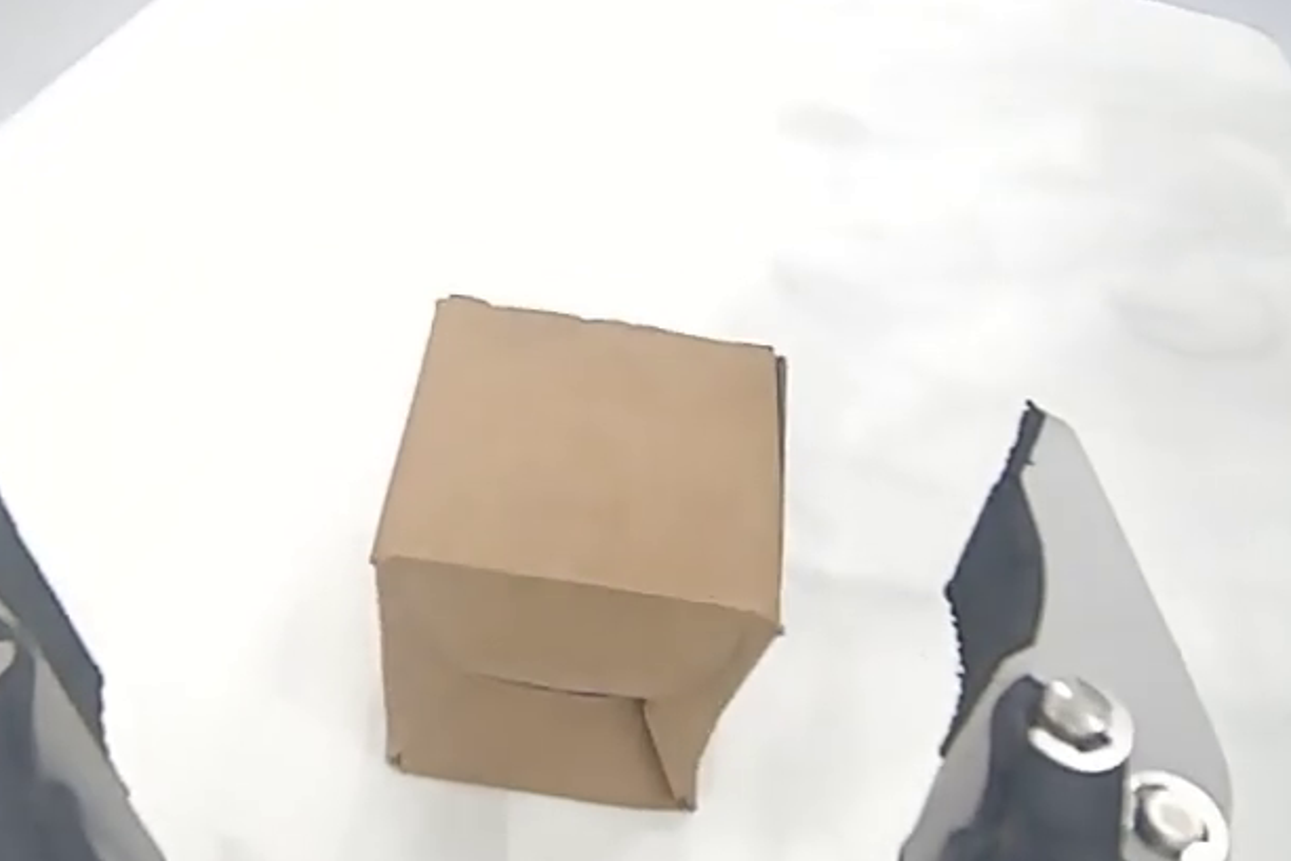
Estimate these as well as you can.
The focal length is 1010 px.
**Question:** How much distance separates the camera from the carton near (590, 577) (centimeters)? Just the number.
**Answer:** 18.6

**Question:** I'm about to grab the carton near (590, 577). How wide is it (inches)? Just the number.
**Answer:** 3.0

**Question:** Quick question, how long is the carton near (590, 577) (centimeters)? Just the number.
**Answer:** 11.2

